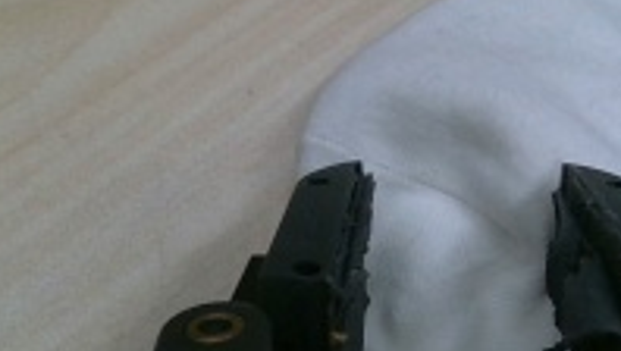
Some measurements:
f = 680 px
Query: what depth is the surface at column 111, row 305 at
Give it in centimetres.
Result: 11.0 centimetres.
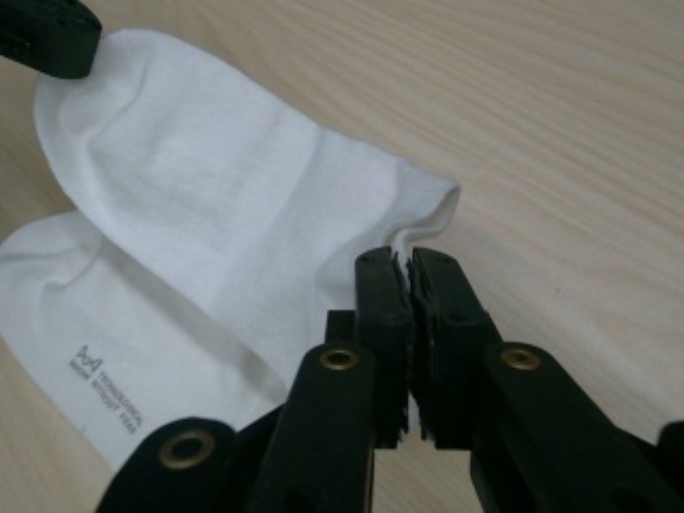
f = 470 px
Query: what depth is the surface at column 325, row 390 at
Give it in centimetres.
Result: 6.4 centimetres.
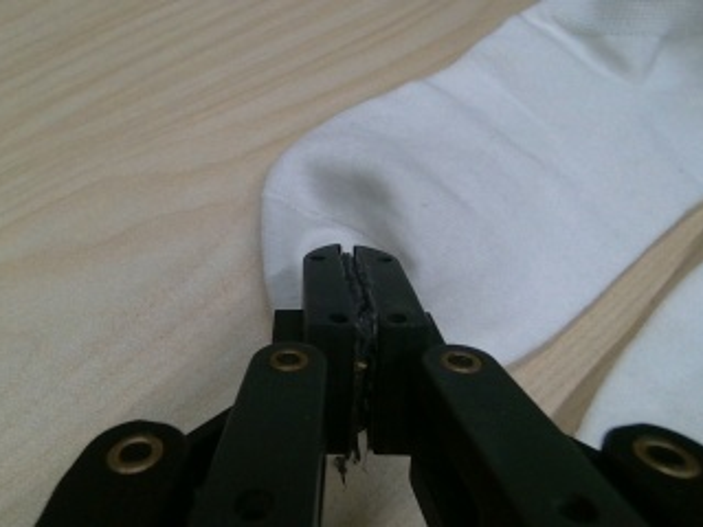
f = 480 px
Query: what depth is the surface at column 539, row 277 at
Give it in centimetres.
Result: 12.9 centimetres.
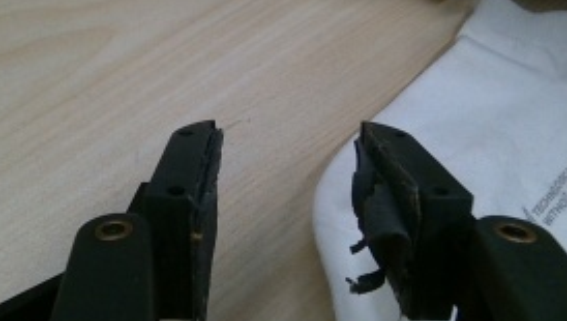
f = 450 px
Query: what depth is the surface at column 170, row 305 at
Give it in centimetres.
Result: 7.3 centimetres.
